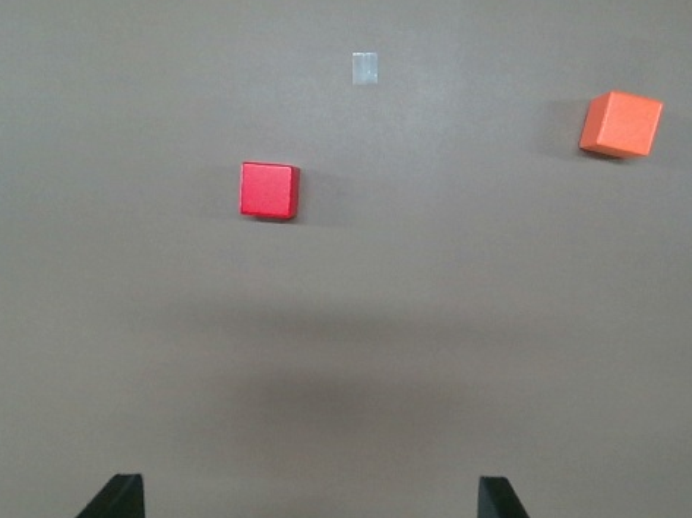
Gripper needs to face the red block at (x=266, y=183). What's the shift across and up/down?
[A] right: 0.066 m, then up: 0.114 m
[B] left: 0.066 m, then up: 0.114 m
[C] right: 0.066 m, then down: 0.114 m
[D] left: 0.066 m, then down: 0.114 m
[B] left: 0.066 m, then up: 0.114 m
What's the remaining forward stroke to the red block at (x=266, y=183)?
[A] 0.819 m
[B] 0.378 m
[B] 0.378 m
